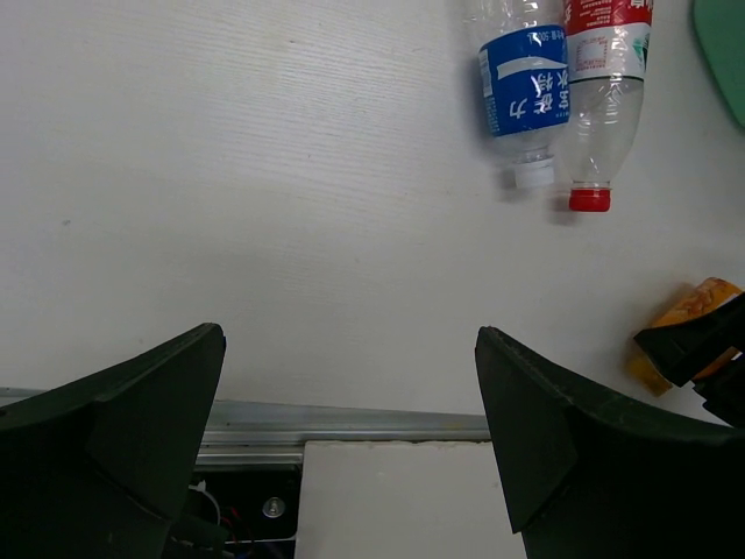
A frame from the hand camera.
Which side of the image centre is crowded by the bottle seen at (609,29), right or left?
Right.
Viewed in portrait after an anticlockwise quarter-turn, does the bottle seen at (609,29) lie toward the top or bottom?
Top.
